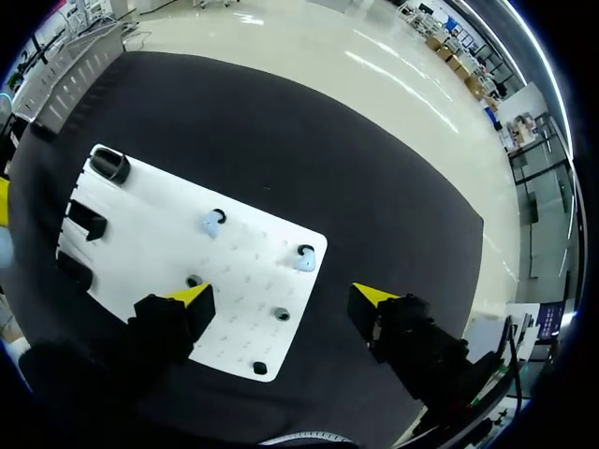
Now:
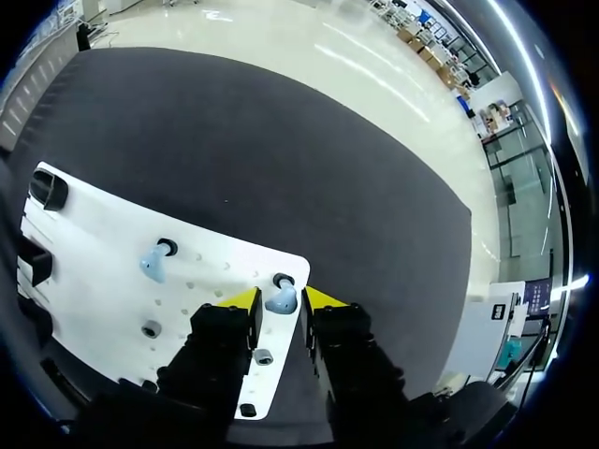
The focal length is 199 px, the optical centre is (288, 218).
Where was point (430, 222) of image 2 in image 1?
[437, 222]
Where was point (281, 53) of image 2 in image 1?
[313, 69]
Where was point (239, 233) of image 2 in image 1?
[275, 211]
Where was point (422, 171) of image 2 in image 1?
[434, 177]
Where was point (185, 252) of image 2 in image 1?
[232, 221]
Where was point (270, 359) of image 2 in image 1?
[287, 316]
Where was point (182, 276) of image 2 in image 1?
[227, 240]
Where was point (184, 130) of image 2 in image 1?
[235, 130]
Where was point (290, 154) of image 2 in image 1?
[319, 156]
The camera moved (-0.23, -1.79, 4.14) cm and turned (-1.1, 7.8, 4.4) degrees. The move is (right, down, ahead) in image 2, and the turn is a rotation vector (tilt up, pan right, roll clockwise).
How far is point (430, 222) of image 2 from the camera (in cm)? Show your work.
In image 1: (437, 222)
Lens distortion: too large to triangulate
Estimated depth ≈ 20.5 cm
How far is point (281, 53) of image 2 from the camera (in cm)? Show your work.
In image 1: (313, 69)
Lens distortion: too large to triangulate
Estimated depth ≈ 18.2 cm
